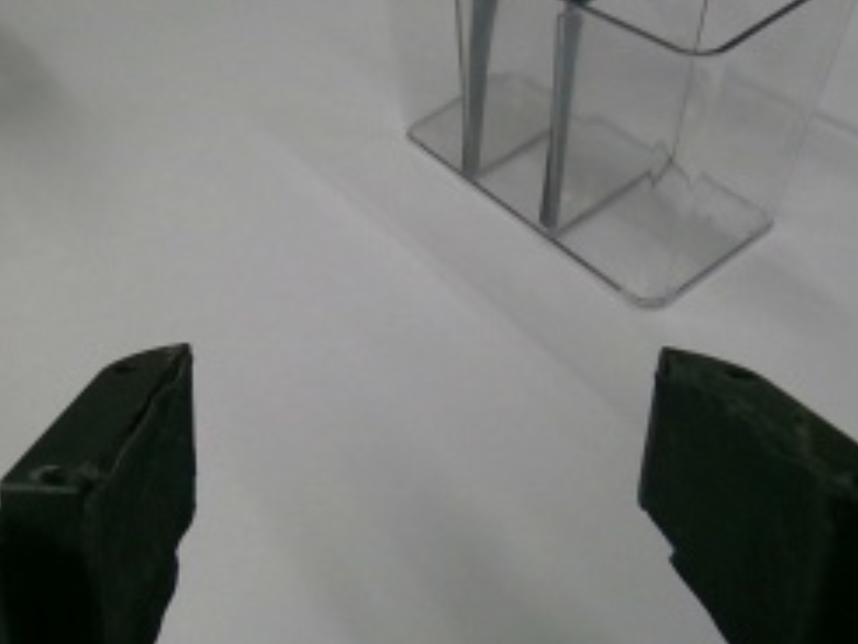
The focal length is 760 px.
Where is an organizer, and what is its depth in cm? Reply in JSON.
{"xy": [618, 106], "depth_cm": 19.0}
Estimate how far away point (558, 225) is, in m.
0.24
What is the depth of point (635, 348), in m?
0.22
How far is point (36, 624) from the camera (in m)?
0.07
